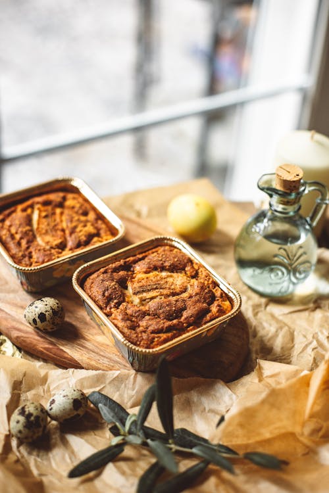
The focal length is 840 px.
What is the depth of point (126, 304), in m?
0.641
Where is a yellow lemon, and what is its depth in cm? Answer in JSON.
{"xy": [192, 217], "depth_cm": 76.5}
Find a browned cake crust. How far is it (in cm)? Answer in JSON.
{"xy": [157, 296], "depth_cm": 65.0}
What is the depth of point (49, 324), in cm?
65.0
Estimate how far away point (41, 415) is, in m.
0.588
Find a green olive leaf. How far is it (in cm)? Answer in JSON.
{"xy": [164, 398], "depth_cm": 57.2}
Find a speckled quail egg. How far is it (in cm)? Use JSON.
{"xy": [28, 421], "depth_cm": 58.0}
